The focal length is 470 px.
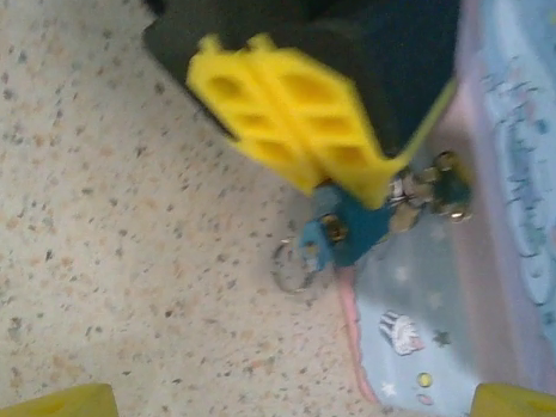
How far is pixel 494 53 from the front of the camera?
153mm

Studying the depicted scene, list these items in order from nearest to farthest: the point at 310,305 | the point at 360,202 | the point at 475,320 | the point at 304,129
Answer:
the point at 304,129 < the point at 360,202 < the point at 475,320 < the point at 310,305

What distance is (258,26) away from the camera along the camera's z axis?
3.16 inches

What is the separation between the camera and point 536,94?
16.6 cm

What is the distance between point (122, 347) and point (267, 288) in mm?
57

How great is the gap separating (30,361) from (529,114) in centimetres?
17.5

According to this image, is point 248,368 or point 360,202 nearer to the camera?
point 360,202

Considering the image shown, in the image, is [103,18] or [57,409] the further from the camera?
[103,18]

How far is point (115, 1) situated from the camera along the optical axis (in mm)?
161

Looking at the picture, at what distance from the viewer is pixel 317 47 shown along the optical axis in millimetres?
78

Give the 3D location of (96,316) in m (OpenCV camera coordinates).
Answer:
(-0.055, 0.032, 0.140)

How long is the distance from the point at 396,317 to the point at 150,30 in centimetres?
12.8

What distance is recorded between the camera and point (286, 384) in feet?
0.572

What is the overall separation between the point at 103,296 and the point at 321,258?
0.224ft

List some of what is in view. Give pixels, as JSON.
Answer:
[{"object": "small ring", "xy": [291, 268]}]

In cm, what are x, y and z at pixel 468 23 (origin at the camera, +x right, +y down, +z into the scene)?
(5.9, -5.7, 14.6)

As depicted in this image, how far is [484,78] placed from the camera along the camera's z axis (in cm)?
14.7

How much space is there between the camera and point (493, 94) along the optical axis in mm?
149
